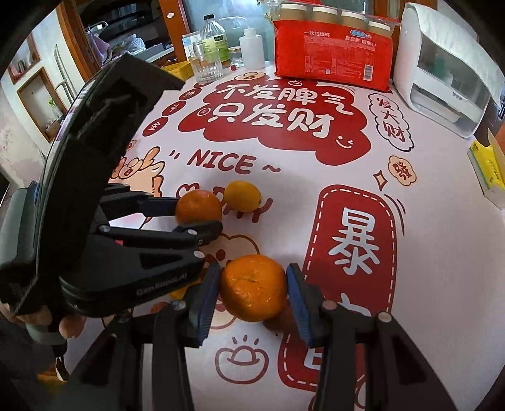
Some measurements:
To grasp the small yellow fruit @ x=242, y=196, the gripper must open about 1.5 in.
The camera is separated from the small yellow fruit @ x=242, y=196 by 7.1 in.
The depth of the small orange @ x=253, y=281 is 4.1 in.
